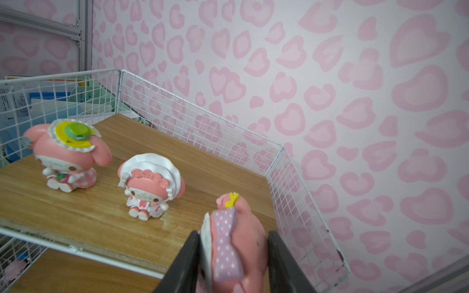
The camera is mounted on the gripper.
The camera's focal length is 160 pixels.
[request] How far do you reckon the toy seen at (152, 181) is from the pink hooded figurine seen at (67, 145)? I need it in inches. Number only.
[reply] 2.6
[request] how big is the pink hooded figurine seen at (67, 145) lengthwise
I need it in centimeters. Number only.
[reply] 6.2
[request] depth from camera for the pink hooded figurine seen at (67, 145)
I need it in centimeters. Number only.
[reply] 12.5
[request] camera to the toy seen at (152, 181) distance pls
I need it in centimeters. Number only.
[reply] 13.9
